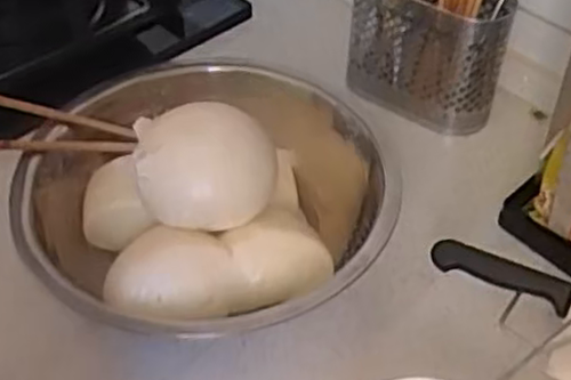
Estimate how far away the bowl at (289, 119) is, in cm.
62.1
